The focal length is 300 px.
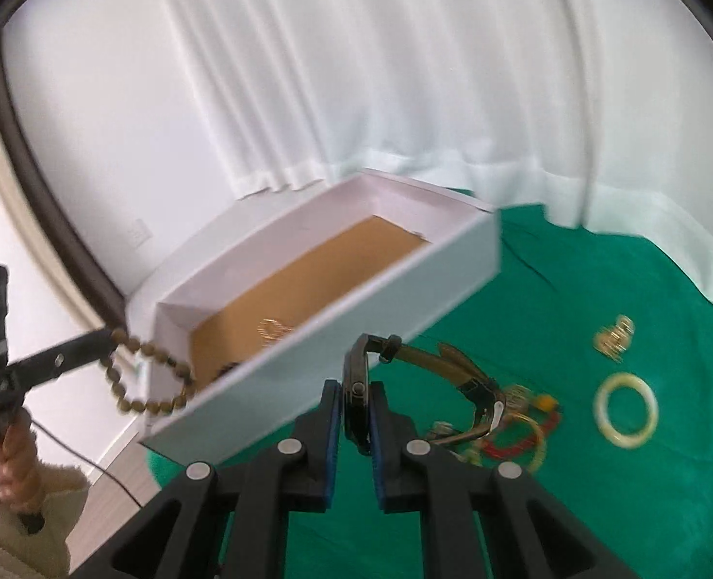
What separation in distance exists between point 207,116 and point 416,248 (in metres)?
0.998

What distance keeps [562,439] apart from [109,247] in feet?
4.270

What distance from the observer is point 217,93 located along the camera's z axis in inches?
31.42

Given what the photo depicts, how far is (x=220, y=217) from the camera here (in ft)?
3.548

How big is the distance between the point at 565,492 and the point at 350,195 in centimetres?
55.3

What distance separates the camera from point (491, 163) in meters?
0.436

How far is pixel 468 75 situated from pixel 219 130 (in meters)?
0.940

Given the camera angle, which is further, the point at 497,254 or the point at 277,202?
the point at 277,202

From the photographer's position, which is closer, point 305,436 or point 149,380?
point 305,436

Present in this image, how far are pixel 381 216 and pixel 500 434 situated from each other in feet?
1.473

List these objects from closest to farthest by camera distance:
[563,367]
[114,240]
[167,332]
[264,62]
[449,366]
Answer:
[449,366]
[563,367]
[167,332]
[264,62]
[114,240]

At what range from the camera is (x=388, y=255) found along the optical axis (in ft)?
1.570

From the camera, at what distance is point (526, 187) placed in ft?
1.477

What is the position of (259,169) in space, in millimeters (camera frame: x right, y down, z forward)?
(-365, -463, 1032)

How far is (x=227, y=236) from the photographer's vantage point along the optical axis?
876 millimetres

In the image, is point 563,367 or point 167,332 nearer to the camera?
point 563,367

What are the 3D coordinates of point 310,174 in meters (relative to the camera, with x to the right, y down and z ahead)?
(-0.148, -0.380, 0.920)

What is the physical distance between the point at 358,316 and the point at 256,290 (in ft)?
1.012

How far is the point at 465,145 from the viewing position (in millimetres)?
450

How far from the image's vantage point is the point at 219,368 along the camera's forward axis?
410mm

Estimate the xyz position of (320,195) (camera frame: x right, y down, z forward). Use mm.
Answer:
(-65, -171, 522)

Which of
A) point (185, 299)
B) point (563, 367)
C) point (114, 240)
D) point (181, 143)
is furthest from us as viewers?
point (181, 143)

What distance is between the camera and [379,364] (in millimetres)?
332
